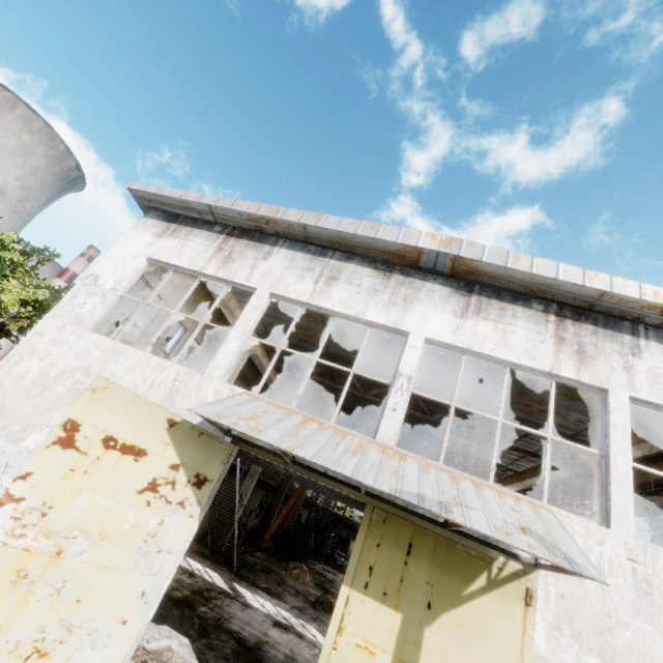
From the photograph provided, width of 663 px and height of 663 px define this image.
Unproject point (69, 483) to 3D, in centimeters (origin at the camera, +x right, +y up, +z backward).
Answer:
(-376, -218, -477)

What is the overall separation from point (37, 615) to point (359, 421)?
19.7 meters

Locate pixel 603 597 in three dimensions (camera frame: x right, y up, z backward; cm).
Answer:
(418, -408, -509)

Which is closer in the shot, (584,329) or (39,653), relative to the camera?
(39,653)

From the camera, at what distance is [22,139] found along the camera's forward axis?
60094mm

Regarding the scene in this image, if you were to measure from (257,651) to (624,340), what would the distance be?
1153cm

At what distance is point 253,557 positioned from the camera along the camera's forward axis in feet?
61.8

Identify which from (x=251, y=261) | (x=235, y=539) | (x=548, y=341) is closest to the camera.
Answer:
(x=548, y=341)

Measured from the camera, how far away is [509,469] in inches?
745

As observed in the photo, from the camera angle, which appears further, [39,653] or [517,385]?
[517,385]

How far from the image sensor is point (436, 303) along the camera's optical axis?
8.12 meters

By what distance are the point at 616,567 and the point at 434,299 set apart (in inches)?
226

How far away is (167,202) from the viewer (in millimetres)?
10406

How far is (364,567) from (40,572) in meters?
4.63

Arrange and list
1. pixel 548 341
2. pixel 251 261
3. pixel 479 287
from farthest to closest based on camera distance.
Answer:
1. pixel 251 261
2. pixel 479 287
3. pixel 548 341

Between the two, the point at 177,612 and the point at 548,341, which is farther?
the point at 177,612

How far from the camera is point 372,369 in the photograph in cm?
1516

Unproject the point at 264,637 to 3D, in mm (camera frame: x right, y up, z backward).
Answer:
(-1890, -8657, -9375)

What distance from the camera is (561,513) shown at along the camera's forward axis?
569cm

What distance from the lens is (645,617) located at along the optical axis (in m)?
4.93

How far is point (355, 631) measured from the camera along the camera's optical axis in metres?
5.08

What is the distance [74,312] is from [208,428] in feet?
17.4

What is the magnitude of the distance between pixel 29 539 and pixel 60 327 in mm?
5847
